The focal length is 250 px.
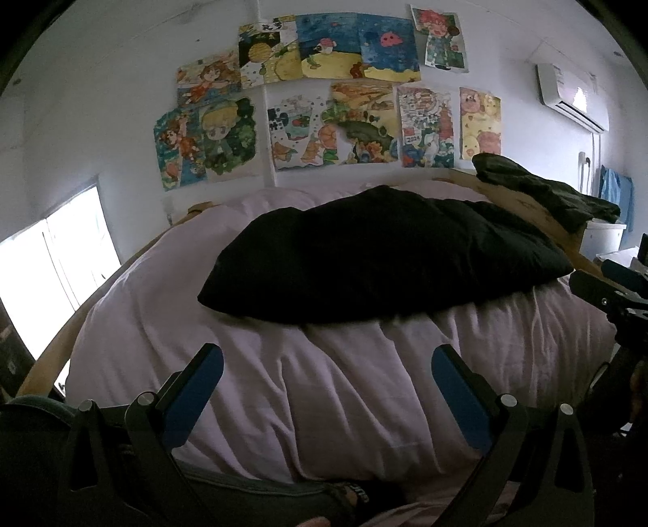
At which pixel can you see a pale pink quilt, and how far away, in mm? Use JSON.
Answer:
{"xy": [324, 384], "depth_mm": 228}

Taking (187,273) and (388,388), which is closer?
(388,388)

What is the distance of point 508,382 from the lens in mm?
221

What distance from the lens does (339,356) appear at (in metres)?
0.251

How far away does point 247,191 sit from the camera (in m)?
0.987

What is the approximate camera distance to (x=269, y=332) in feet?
0.897

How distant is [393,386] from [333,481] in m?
0.120

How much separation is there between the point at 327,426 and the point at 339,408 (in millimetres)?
21

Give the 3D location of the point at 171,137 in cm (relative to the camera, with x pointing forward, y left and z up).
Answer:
(81.5, 68.0, 59.0)

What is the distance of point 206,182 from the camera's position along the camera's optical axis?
3.105ft

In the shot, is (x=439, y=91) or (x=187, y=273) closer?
(x=187, y=273)

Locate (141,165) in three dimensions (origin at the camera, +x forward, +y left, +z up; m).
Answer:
(0.850, 0.878, 0.506)

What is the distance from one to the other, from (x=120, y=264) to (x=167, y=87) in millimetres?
1016

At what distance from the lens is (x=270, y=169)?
0.951m

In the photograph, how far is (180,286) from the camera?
35.0 cm

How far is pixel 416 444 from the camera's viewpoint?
18.4 centimetres

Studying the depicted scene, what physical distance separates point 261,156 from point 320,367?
924mm

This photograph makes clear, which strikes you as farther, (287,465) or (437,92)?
(437,92)

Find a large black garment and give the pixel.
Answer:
[381,255]
